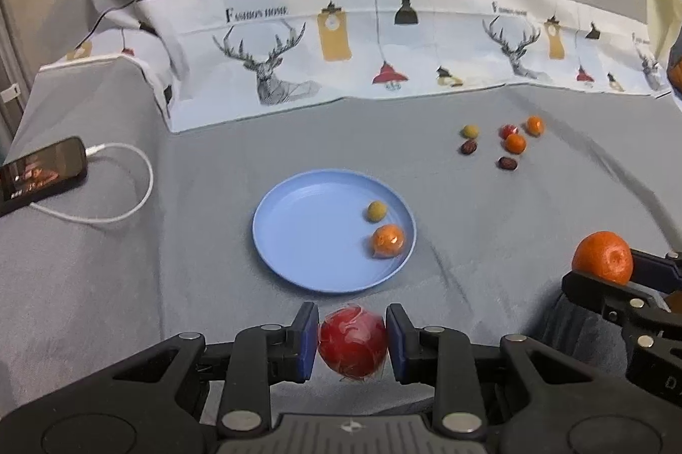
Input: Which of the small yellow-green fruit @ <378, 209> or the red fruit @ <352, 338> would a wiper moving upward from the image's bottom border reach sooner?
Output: the red fruit
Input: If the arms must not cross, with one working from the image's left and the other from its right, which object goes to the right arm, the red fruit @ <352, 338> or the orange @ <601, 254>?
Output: the orange
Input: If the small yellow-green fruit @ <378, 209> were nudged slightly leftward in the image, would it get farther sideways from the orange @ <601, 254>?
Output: yes
